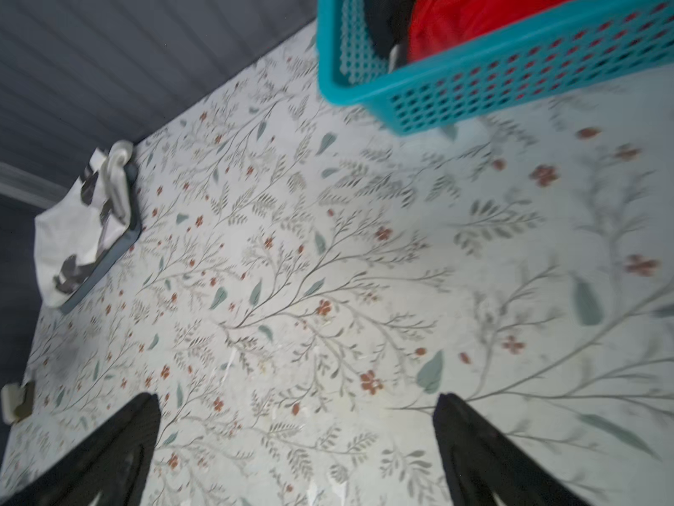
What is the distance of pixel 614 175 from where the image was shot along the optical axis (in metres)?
0.23

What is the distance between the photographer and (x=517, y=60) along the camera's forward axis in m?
0.20

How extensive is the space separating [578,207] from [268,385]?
298mm

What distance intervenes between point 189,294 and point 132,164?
0.33 m

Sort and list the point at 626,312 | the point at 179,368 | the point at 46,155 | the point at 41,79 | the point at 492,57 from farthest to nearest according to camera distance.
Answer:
1. the point at 46,155
2. the point at 41,79
3. the point at 179,368
4. the point at 626,312
5. the point at 492,57

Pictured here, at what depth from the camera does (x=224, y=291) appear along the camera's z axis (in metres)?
0.35

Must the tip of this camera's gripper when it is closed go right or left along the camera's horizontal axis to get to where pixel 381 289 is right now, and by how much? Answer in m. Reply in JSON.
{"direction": "right", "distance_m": 0.053}

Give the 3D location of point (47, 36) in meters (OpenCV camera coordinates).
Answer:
(-0.443, -0.313, 0.369)

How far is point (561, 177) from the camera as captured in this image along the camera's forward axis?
239mm

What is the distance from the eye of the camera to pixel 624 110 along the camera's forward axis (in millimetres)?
236

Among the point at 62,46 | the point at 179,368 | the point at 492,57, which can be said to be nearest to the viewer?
the point at 492,57

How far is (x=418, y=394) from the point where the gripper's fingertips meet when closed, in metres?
0.17

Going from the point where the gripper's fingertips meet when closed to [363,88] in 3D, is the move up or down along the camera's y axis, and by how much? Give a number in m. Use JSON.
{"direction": "up", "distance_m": 0.157}

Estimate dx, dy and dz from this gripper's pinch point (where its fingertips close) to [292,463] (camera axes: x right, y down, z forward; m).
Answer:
(-0.028, 0.132, 0.166)

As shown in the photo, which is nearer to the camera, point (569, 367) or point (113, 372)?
point (569, 367)

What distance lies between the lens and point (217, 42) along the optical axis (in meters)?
0.43

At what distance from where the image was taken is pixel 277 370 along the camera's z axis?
11.42 inches

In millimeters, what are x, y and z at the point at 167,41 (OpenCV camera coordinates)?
(-273, -319, 415)

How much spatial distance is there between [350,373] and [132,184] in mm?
540

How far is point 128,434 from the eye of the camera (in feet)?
0.24

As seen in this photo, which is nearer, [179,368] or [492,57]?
[492,57]

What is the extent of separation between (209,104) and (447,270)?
18.17 inches

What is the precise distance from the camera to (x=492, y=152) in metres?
0.26

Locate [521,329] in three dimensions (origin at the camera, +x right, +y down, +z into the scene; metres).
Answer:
(0.129, 0.051, 0.225)

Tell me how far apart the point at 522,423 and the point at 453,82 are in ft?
0.74

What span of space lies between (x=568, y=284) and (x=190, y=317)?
38.6 centimetres

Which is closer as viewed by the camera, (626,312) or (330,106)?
(626,312)
